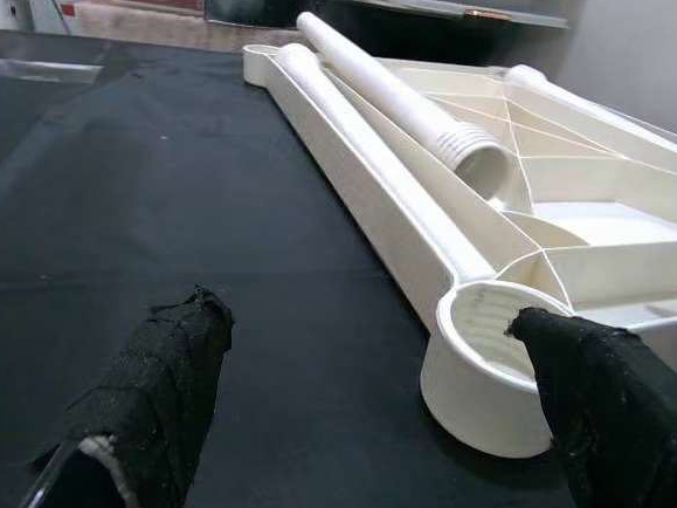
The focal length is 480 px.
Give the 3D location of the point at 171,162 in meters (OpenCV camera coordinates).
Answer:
(-0.120, -0.066, 0.346)

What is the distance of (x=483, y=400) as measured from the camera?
157 millimetres

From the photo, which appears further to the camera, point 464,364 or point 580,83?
point 580,83

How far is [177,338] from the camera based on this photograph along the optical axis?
0.257ft

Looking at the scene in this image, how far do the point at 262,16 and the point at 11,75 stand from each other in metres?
0.681

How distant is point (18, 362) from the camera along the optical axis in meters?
0.175

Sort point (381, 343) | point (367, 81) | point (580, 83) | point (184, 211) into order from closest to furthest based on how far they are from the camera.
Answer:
point (381, 343) → point (184, 211) → point (367, 81) → point (580, 83)

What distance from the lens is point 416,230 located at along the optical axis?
9.17 inches

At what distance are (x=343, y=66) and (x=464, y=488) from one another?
1.449 feet

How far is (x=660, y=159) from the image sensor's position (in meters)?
0.392

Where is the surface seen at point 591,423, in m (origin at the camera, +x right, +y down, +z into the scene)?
(0.041, 0.027, 0.075)

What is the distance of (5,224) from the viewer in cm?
25.1

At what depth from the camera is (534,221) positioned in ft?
0.841

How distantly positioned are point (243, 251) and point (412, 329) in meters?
0.100

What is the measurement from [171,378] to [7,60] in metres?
0.614

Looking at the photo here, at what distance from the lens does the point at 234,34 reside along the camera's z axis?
1.044 metres

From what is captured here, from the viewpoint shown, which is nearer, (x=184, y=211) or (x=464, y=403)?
(x=464, y=403)

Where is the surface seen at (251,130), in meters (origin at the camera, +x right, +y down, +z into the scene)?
(-0.077, -0.110, 0.430)

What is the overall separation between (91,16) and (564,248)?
3.604 ft

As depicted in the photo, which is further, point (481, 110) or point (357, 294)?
point (481, 110)

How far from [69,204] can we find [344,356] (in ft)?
0.623

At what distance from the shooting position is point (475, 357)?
15.7cm

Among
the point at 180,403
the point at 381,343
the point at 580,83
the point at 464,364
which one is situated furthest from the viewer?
the point at 580,83
